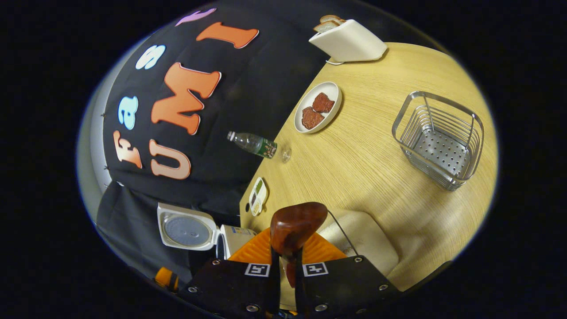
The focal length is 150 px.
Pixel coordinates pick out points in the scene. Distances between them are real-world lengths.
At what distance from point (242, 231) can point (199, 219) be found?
0.547 feet

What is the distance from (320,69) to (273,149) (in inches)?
21.17

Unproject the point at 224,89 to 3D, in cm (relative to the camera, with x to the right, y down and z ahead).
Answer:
(-27.5, -38.1, 53.1)

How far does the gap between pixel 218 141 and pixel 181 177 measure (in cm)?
43.0

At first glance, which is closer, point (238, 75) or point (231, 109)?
point (238, 75)

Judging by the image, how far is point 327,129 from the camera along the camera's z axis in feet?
1.23

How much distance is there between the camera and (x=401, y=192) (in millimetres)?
152

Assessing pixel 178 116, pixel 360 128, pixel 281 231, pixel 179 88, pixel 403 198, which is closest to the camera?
pixel 281 231

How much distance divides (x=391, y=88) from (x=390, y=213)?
27.6 cm

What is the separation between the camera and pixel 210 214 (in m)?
0.97

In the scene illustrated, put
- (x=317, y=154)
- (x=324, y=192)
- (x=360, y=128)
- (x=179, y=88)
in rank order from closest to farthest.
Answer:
(x=360, y=128) < (x=324, y=192) < (x=317, y=154) < (x=179, y=88)

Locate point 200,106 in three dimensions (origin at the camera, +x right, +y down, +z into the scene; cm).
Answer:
(-40.7, -30.4, 54.6)

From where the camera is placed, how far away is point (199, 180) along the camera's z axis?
82.8 cm

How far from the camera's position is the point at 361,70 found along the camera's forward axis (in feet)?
0.93

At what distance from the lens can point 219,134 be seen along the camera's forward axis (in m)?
0.67

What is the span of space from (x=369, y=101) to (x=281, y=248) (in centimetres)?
34.2

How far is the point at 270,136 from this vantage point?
0.76m

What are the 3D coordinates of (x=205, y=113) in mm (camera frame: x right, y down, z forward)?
(-384, -273, 576)

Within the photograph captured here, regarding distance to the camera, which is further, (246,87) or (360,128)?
(246,87)

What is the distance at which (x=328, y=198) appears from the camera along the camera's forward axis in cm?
28.6

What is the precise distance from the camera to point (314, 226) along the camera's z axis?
66 mm

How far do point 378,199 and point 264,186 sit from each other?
0.46 metres

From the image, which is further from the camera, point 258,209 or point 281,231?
point 258,209
